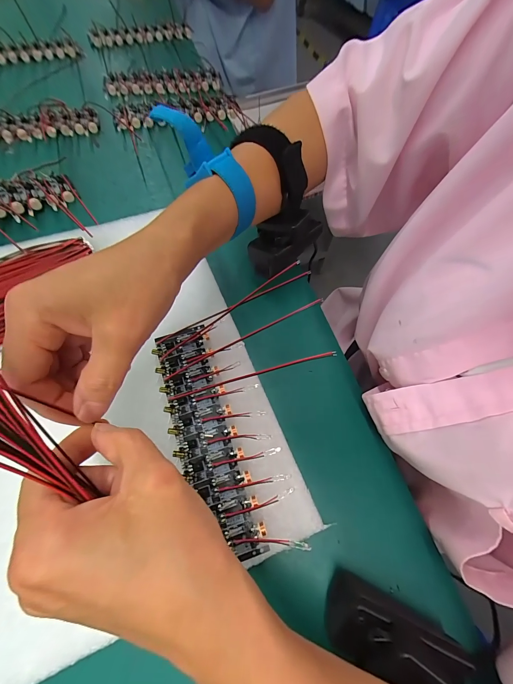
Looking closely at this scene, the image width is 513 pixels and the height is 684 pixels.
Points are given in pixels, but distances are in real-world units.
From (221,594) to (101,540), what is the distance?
0.047 meters

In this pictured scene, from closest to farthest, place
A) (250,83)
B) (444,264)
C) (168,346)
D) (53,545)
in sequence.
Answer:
(53,545) < (444,264) < (168,346) < (250,83)

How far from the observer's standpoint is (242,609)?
0.106 meters

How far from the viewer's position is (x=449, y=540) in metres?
0.182

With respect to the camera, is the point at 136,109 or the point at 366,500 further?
the point at 136,109

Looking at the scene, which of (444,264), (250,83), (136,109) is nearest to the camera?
(444,264)

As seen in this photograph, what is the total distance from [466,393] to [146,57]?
2.019 feet

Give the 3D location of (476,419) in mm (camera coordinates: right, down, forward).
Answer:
(126, 45, 167)

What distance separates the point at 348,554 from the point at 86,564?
0.167 metres

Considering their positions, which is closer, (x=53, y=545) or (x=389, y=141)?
(x=53, y=545)

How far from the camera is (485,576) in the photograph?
0.178 m

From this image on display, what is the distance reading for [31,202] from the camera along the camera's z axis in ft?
0.968

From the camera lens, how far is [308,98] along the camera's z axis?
0.209m

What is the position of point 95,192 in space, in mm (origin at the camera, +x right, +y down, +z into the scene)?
(-177, -165, 321)

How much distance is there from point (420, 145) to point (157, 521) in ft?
0.870

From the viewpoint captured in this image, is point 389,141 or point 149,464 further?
point 389,141

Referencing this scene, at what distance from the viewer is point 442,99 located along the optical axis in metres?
0.174

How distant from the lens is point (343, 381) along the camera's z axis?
0.244 m

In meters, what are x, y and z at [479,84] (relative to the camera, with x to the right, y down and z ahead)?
(0.123, -0.143, 0.162)

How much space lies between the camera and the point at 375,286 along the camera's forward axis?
0.787 ft

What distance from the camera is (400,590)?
187mm

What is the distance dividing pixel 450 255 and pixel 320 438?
0.159 meters

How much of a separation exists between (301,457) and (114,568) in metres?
0.155
